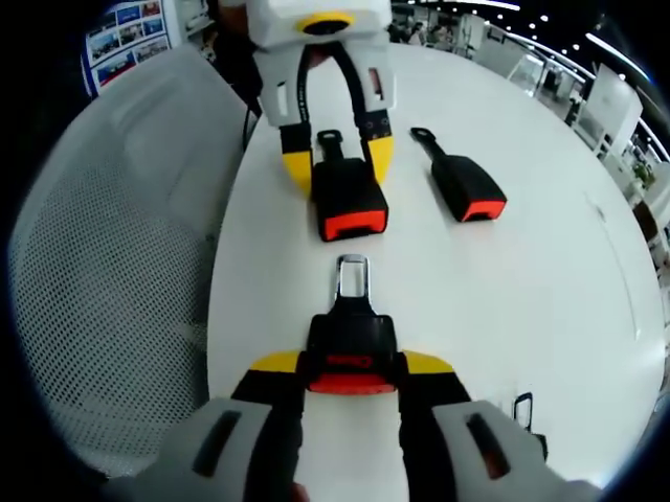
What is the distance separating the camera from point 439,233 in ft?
0.546

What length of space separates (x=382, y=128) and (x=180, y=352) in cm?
23.3

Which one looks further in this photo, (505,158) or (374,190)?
(505,158)

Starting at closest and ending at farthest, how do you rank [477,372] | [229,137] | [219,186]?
1. [477,372]
2. [219,186]
3. [229,137]

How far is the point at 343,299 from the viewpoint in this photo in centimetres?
13.3

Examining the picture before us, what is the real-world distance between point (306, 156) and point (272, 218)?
6.0 cm

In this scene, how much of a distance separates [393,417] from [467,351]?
65 mm

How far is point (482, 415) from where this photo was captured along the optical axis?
0.046m

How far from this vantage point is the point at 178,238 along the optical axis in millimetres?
161

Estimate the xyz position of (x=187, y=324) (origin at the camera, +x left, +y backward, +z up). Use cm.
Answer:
(12.8, -14.4, -5.7)

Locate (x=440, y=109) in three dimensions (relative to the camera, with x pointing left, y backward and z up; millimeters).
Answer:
(-168, -291, 251)

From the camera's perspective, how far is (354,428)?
10.3 centimetres

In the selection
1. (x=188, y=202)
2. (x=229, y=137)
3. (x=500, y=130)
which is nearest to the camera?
(x=188, y=202)

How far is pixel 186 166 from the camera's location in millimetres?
174

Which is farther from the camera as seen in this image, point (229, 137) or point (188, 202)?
point (229, 137)

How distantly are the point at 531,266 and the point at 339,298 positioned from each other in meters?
0.176

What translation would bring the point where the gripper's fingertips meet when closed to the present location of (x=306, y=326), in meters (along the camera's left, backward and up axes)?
(0.027, -0.010, 0.016)

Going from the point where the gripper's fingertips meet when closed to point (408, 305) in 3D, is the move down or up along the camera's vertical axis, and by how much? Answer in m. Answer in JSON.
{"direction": "up", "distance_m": 0.028}

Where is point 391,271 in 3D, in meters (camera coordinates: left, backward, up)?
(-0.034, -0.152, -0.011)

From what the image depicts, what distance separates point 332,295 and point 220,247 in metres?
0.105

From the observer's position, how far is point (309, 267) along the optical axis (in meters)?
0.156

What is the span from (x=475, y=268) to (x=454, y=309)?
40 millimetres

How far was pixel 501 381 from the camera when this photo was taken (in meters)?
0.106

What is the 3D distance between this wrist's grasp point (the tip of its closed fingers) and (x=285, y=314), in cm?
5.0

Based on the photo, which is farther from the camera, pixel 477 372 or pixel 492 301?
pixel 492 301

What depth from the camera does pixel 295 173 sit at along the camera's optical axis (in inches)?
6.22

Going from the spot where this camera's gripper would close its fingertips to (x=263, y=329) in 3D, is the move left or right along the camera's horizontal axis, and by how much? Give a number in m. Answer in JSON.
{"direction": "left", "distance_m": 0.056}
